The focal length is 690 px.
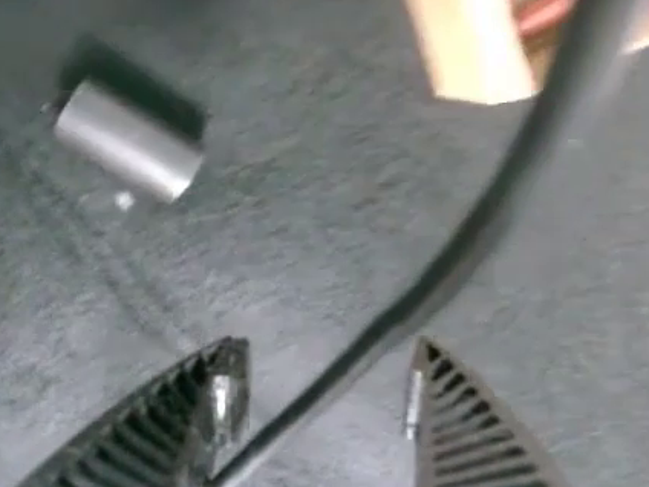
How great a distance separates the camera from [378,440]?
0.25 meters

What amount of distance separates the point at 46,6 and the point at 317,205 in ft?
0.32

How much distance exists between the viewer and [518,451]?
10.1 cm

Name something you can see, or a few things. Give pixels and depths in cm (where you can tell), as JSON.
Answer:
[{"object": "black cable", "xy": [505, 186]}, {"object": "grey sleeve", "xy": [129, 140], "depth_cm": 18.9}]

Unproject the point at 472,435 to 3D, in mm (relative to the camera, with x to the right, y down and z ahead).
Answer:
(22, 28, 104)

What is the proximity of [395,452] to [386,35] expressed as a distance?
0.14 m

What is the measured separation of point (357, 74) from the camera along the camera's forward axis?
0.711ft

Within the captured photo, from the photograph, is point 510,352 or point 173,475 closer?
point 173,475

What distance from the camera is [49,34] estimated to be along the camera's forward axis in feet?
0.62

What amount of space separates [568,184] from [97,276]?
0.16 meters

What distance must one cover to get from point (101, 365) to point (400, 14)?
14.2 cm

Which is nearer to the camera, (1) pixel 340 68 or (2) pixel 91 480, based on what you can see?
(2) pixel 91 480

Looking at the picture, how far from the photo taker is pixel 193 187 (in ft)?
0.69

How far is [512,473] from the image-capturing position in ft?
0.32

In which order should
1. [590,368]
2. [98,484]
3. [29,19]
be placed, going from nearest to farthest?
[98,484] < [29,19] < [590,368]

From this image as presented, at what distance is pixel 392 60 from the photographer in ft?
0.72

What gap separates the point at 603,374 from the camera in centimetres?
26.3

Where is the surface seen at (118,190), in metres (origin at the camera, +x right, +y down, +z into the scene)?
(-0.061, -0.016, 0.204)
